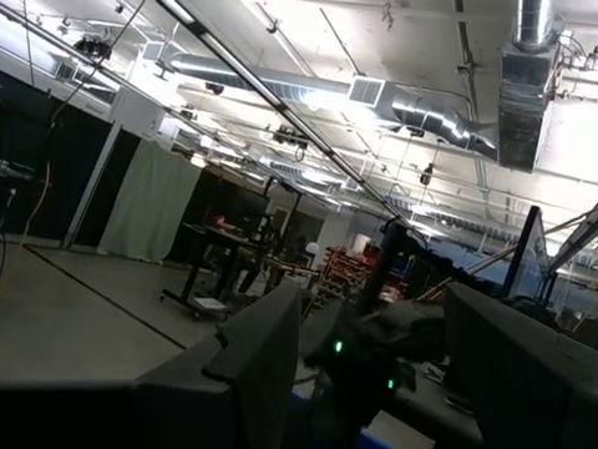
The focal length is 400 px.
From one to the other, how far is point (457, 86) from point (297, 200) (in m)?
2.641

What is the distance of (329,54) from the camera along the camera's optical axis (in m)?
3.564

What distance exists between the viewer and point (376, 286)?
1.027 metres

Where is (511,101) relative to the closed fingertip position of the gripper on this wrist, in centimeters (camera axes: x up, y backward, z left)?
(83.2, -242.9, -138.1)

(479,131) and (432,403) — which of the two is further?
(479,131)

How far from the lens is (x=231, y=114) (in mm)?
5291

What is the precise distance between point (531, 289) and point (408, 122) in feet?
8.779

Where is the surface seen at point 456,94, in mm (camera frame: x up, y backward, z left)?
(1098, -3288, -1328)

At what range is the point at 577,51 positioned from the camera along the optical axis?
225.0cm

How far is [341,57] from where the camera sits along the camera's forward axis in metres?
3.543

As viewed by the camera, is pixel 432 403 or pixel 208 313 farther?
pixel 208 313

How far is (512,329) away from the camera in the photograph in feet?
0.236

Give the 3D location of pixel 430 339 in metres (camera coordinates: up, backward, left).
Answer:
(-0.129, -0.439, -0.148)

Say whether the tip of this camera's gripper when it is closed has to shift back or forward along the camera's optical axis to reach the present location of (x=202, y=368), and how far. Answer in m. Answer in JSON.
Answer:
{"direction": "back", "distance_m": 0.045}

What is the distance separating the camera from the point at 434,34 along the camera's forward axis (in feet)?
9.069

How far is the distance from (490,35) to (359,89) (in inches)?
46.75

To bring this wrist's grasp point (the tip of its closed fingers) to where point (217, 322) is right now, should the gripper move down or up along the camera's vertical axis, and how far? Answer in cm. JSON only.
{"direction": "down", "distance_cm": 89.3}

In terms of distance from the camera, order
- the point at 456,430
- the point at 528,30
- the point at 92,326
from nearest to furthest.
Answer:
1. the point at 456,430
2. the point at 528,30
3. the point at 92,326

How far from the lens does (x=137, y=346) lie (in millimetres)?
2898

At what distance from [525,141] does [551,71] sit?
2.445 ft

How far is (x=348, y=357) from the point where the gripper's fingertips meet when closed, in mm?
335

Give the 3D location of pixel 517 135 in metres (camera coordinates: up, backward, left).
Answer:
(0.660, -2.837, -1.615)

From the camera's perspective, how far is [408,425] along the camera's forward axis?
0.900 meters

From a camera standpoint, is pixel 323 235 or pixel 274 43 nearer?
pixel 274 43

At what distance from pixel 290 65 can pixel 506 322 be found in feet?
13.862

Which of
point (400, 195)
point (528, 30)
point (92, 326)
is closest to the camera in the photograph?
point (528, 30)

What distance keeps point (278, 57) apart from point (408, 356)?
3961 millimetres
